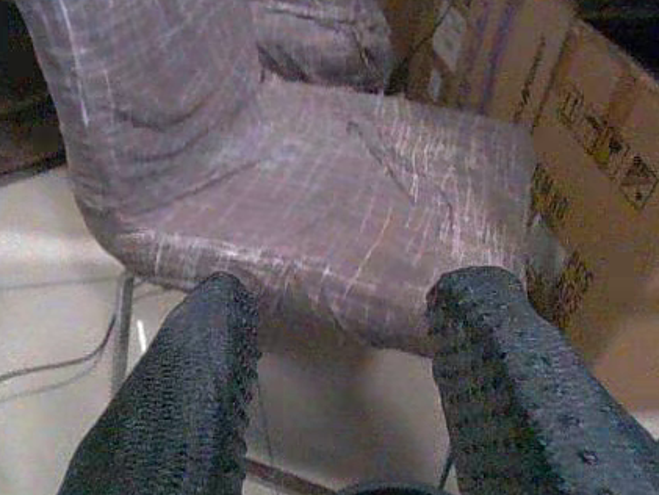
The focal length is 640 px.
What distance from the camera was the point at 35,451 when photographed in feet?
2.923

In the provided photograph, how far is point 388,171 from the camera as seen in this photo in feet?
2.488

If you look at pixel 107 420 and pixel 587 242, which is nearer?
pixel 107 420

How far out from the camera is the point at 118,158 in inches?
24.51

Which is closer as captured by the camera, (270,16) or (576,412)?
(576,412)

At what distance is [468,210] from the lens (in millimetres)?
712

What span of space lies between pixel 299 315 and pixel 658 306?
0.483m

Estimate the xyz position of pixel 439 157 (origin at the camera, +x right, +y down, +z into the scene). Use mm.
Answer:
(132, -109, 784)

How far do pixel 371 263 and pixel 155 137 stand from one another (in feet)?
0.882

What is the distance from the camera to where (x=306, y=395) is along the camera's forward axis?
3.283ft

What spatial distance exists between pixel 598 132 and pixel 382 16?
40.7cm

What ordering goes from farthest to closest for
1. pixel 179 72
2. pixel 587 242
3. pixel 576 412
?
1. pixel 587 242
2. pixel 179 72
3. pixel 576 412

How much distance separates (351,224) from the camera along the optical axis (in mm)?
680

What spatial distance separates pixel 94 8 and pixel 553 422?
0.608 metres

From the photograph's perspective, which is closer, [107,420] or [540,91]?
[107,420]

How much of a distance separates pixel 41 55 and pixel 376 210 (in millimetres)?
365

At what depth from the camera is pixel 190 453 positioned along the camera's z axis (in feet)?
0.206

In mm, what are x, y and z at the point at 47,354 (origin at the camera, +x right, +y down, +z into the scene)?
(-459, 175, 1006)

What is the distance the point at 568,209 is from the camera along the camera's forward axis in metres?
0.928

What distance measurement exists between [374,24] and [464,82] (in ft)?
0.974

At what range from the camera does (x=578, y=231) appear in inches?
35.67

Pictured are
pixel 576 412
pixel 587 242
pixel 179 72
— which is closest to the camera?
pixel 576 412

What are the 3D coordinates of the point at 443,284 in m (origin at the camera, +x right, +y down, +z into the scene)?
(0.018, 0.006, 0.104)
